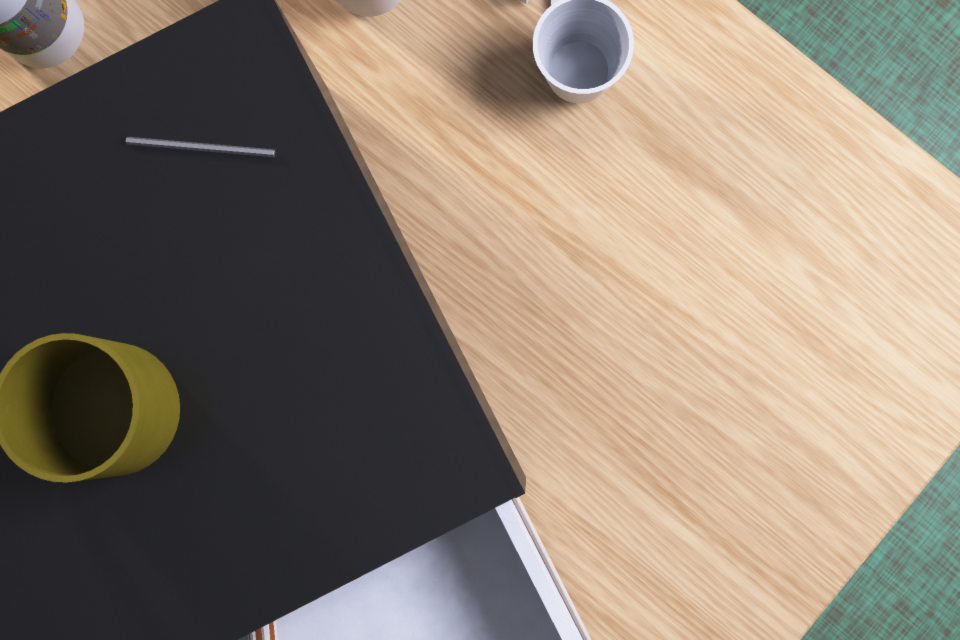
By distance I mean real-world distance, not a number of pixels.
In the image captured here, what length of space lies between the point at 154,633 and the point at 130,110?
28.1cm

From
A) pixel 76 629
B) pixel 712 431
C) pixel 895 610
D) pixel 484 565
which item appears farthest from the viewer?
pixel 895 610

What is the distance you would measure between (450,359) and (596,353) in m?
0.27

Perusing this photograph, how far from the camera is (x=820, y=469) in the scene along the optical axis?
105.2 centimetres

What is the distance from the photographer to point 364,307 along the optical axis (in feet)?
2.67

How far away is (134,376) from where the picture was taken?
73.3 centimetres

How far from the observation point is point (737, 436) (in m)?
1.06

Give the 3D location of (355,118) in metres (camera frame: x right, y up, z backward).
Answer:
(-0.088, 0.143, -1.079)

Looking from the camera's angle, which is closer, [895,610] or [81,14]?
[81,14]

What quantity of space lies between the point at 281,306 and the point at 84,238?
0.372 ft

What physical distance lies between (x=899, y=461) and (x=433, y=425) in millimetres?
398

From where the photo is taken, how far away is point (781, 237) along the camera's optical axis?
3.492 feet

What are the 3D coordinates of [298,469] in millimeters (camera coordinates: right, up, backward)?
(-97, -80, -811)

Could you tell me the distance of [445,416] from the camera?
810 millimetres

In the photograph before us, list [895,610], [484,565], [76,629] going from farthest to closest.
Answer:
1. [895,610]
2. [484,565]
3. [76,629]

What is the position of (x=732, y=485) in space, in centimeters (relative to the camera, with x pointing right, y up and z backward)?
(17.5, -11.4, -105.4)

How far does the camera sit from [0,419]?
733 millimetres

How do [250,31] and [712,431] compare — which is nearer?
[250,31]

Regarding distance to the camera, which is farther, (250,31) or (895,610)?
(895,610)

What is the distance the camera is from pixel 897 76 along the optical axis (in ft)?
5.64

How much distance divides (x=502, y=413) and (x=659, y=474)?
0.383ft

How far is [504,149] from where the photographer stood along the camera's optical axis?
107.5 cm

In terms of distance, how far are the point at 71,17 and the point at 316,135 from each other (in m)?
0.33
